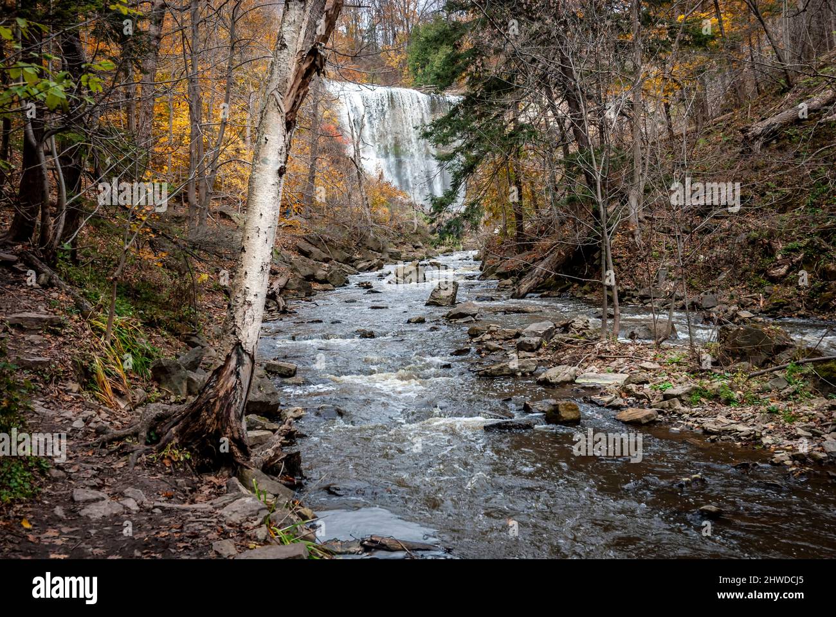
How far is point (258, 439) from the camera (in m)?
5.672
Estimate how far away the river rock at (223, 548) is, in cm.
317.4
